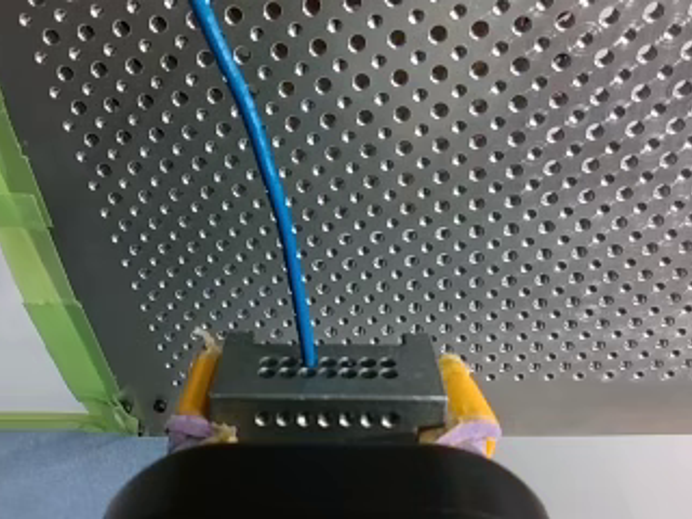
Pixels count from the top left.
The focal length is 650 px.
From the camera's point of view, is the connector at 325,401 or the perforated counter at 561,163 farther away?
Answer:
perforated counter
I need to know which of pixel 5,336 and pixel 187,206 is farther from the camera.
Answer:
pixel 5,336
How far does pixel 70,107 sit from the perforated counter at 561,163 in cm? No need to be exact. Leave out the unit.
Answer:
28
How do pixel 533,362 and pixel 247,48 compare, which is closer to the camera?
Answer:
pixel 247,48
